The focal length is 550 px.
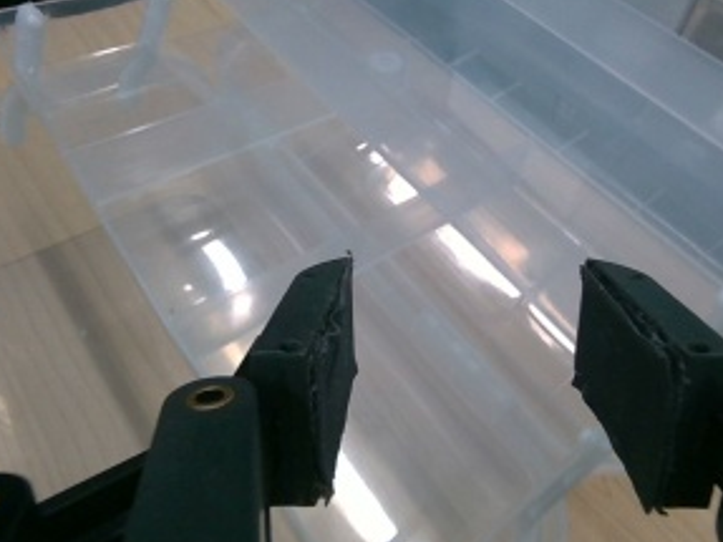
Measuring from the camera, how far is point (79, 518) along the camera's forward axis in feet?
0.21

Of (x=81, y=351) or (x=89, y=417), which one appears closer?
(x=89, y=417)

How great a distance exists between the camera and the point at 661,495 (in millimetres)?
71

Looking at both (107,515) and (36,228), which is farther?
(36,228)

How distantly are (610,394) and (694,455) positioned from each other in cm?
1.9

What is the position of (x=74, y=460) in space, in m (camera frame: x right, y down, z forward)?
(-0.139, 0.092, 0.282)

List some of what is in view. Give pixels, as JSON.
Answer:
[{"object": "lid", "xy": [593, 129]}]

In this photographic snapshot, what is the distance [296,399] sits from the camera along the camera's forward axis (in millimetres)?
73

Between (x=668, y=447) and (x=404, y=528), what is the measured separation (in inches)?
8.28

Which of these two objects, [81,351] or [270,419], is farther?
[81,351]

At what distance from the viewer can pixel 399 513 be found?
0.26 m

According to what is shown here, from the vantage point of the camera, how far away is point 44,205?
38.1cm

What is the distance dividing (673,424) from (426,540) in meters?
0.21

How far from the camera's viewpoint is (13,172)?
39.8cm

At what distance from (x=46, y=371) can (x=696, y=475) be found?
1.053 feet

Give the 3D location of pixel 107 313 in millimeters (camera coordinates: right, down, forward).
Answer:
(-145, 25, 333)

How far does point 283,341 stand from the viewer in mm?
76

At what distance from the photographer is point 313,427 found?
0.07 m
